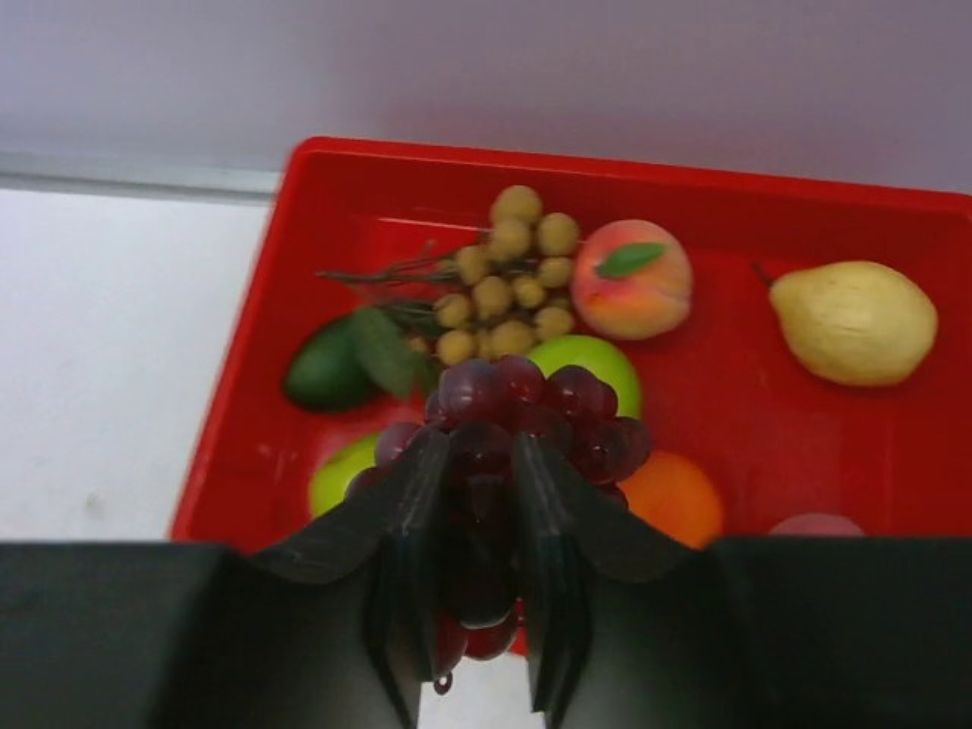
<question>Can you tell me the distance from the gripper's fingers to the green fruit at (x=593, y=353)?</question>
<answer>Looks like 0.205 metres.</answer>
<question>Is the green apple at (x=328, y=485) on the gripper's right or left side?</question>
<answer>My answer: left.</answer>
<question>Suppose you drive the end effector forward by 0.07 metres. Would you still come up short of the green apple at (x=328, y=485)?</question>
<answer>Yes.</answer>
